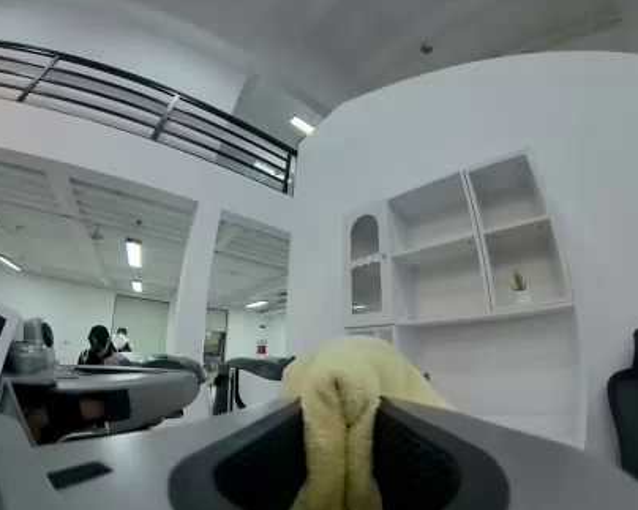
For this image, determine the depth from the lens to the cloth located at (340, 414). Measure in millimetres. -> 85 mm
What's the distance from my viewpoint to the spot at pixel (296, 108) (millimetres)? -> 3726 mm
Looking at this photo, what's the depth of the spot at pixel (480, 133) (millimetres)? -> 1148 mm
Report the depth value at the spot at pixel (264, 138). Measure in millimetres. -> 3053 mm
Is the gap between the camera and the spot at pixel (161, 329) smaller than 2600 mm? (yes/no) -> no
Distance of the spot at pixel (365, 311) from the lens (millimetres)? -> 1097 mm
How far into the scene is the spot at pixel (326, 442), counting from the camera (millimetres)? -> 82 mm
